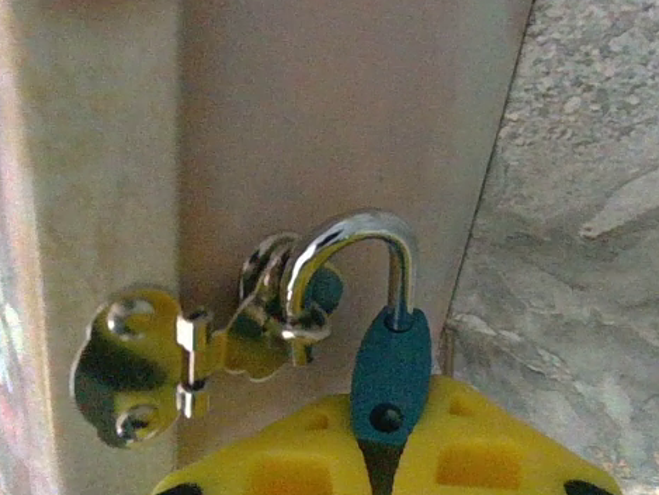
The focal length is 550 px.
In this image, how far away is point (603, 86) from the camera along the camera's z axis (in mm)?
89

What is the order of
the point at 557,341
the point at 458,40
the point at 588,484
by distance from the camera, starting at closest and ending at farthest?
the point at 588,484, the point at 458,40, the point at 557,341

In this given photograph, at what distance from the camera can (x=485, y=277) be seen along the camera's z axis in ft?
0.388

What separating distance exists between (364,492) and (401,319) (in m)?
0.027

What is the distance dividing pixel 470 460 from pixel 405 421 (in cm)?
1.0

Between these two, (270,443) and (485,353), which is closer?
(270,443)

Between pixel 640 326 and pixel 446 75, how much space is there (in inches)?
2.23

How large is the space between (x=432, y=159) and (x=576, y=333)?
1.78 inches

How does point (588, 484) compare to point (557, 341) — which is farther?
point (557, 341)

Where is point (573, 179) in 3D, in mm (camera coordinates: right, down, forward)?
(45, -13, 97)

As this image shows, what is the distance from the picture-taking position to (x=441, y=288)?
0.121 meters

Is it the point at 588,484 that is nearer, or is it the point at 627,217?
the point at 588,484

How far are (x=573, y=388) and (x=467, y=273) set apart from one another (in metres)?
0.032

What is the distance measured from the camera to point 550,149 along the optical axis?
3.91 inches

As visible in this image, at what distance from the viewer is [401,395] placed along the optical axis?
0.080m

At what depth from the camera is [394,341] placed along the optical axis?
0.086 metres

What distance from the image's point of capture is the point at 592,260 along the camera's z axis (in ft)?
0.324

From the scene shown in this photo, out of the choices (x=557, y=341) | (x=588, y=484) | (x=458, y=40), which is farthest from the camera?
(x=557, y=341)

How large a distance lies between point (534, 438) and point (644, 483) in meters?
0.047

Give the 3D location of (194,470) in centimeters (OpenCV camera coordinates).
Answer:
(-1.7, 2.8, 7.2)

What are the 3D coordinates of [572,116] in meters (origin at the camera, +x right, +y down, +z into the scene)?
(0.044, -0.024, 0.094)

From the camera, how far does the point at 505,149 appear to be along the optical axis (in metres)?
0.107

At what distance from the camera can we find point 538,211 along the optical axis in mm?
104
